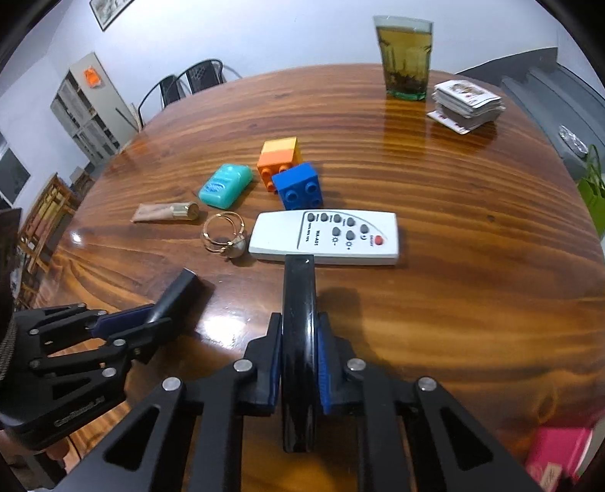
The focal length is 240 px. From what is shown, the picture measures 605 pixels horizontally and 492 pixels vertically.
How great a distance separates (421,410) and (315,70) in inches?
22.84

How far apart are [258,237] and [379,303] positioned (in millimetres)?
95

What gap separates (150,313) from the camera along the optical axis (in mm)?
139

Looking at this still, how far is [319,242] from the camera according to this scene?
0.510ft

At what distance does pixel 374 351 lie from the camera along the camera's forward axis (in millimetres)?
124

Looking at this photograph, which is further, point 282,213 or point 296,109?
point 296,109

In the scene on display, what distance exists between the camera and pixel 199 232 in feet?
0.68

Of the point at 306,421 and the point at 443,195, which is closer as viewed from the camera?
the point at 306,421

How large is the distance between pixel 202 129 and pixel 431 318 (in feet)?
1.40

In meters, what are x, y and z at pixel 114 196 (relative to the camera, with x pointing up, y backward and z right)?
(0.097, -0.324, -0.343)

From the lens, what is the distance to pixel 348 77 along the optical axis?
1.186ft

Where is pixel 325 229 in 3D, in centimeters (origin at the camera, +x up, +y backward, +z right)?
(1.1, -15.9, 1.6)

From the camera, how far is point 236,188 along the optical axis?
212mm

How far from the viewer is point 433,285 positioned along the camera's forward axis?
0.450 ft

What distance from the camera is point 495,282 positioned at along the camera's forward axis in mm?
125

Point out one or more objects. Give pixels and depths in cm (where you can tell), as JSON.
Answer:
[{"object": "orange-and-yellow brick", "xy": [277, 157], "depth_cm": 19.0}, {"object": "blue brick", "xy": [299, 186], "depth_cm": 16.9}, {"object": "gold ring", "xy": [224, 234]}, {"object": "black comb", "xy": [299, 301], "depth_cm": 11.6}, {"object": "teal floss box", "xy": [226, 185], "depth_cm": 20.9}, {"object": "pink box", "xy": [559, 454]}]

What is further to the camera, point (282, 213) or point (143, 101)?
point (143, 101)

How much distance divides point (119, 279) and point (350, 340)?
246 mm
